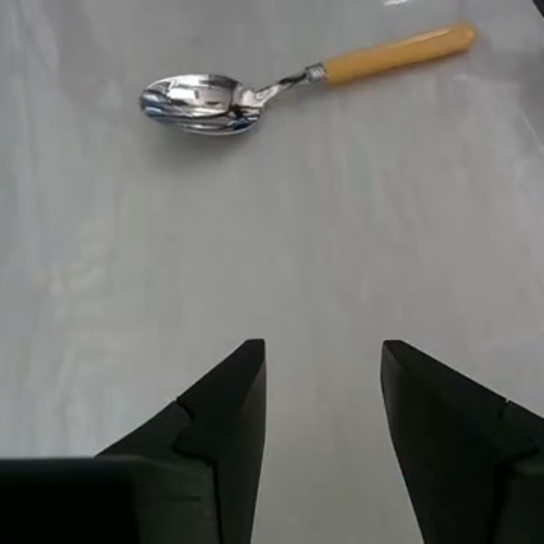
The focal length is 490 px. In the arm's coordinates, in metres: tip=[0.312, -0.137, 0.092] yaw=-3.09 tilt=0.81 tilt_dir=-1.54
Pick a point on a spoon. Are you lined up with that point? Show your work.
Spoon: pixel (290, 83)
Going straight down, the gripper lands at: (300, 433)
Gap right in the picture ≈ -0.002 m
Gap up in the picture ≈ 0.175 m
Picture right, in the arm's axes = (cos(yaw), sin(yaw)) = (cos(-3.09), sin(-3.09)) = (-0.999, -0.052)
Picture up, in the arm's axes = (-sin(yaw), cos(yaw)) = (0.052, -0.999)
Move = gap right * picture right + gap up * picture up = -0.002 * (-0.999, -0.052) + 0.175 * (0.052, -0.999) = (0.011, -0.175) m
Goal = tip + move = (0.312, -0.137) + (0.011, -0.175) = (0.323, -0.312) m
Distance to move = sqrt(0.011^2 + (-0.175)^2) = 0.175 m
Lined up (within 0.02 m)? 0.175 >= 0.02, so no
